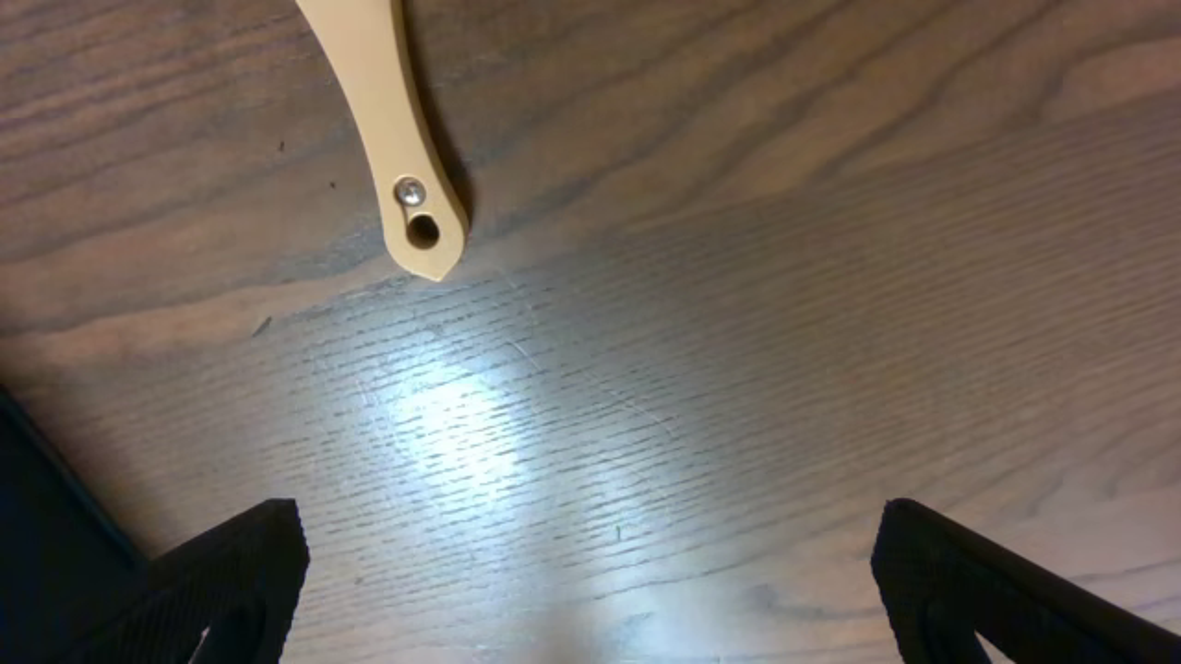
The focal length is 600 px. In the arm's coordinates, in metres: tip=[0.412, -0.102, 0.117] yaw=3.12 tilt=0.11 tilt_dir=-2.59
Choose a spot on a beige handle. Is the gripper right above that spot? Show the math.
Beige handle: pixel (358, 26)
Where the gripper would land: (554, 297)
Offset right in the image ≈ -0.053 m
Offset up in the image ≈ 0.085 m
Image right, in the arm's axes = (cos(yaw), sin(yaw)) = (cos(3.12), sin(3.12)) = (-1.000, 0.022)
Image up, in the arm's axes = (-sin(yaw), cos(yaw)) = (-0.022, -1.000)
Move = offset right × image right + offset up × image up = -0.053 × (-1.000, 0.022) + 0.085 × (-0.022, -1.000) = (0.051, -0.086) m
Goal = tip + move = (0.412, -0.102) + (0.051, -0.086) = (0.463, -0.188) m
Distance to move = √(0.051² + (-0.086)²) = 0.100 m
Lined up (within 0.02 m)? 0.100 ≥ 0.02, so no
